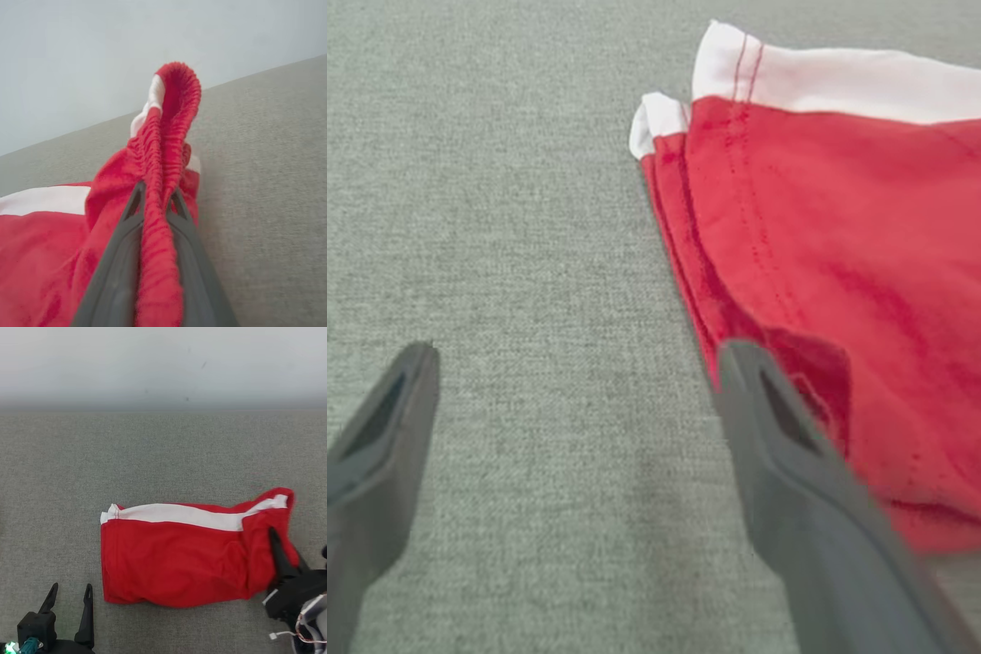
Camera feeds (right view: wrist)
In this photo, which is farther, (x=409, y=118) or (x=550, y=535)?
(x=409, y=118)

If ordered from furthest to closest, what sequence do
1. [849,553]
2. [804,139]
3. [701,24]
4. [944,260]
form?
1. [701,24]
2. [804,139]
3. [944,260]
4. [849,553]

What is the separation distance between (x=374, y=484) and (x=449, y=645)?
0.06 m

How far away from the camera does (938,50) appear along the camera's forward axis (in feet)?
1.03

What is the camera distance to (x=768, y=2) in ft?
1.12

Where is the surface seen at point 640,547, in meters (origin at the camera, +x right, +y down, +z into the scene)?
(-0.003, 0.044, 0.139)

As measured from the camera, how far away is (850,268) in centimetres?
17.8

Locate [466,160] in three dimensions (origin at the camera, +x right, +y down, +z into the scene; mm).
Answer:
(-58, -52, 212)

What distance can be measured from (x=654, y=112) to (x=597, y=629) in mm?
151

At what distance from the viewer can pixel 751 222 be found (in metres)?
0.19

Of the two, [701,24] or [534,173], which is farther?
[701,24]

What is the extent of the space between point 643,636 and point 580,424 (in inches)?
1.84

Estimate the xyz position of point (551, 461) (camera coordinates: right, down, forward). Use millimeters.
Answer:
(-22, 29, 147)

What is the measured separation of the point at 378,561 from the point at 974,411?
0.13 metres

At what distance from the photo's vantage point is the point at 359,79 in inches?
9.57

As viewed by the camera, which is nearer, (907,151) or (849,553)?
(849,553)

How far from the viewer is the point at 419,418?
0.09m

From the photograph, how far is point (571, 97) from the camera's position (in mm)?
246

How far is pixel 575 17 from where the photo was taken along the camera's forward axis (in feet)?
1.01

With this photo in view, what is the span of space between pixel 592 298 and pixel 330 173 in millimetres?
93

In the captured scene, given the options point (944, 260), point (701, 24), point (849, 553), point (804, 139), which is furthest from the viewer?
point (701, 24)

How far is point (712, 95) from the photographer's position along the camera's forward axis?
0.704ft

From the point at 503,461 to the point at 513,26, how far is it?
21.7 cm
